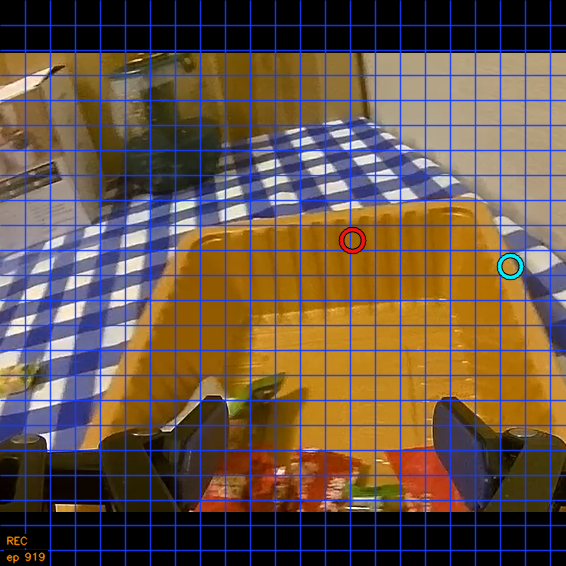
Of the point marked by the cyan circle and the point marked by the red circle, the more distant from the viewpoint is the point marked by the red circle.
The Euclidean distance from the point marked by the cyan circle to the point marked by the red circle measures 5 inches.
